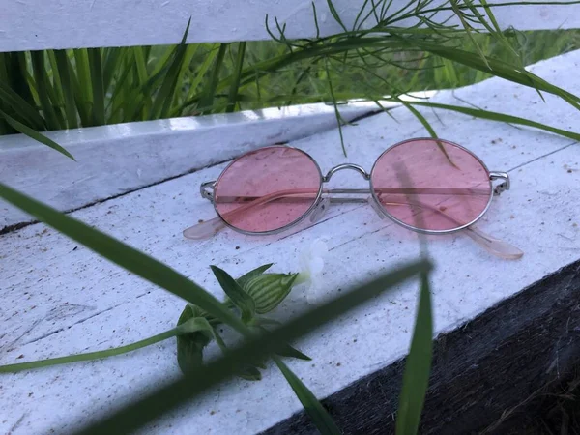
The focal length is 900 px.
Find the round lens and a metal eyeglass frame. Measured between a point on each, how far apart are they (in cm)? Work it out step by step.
Round lens: at (431, 185), depth ≈ 41.6 cm
Metal eyeglass frame: at (372, 192), depth ≈ 40.7 cm
Gap across the image ≈ 2.8 cm
Depth gap = 41.6 − 40.7 = 0.9 cm
Total distance = √(gap across the image² + depth gap²) = √(2.8² + 0.9²) = 2.9 cm
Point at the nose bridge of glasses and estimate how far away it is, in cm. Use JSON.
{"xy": [346, 167], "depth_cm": 42.2}
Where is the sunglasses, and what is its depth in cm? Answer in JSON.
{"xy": [392, 190], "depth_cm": 40.7}
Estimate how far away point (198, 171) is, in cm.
44.0
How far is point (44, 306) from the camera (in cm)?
37.3
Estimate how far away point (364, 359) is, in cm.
34.4
